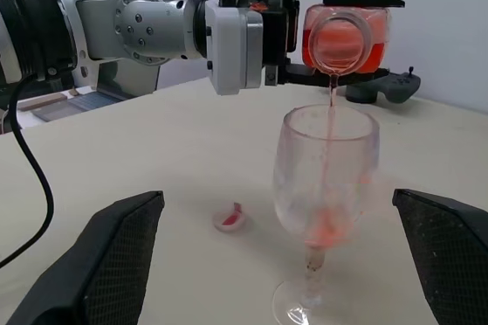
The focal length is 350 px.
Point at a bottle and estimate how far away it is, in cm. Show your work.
Pixel: (345, 38)
Opposite edges: (302, 38), (386, 43)
Span in the image = sqrt((386 - 302)^2 + (43 - 38)^2) = 84 px
Physical span ≈ 5.6 cm
Depth = focal length * physical span / span in the image = 350 * 5.6 / 84 = 23.3 cm
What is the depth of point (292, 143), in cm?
20.1
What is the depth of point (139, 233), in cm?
8.2
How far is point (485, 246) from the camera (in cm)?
6.6
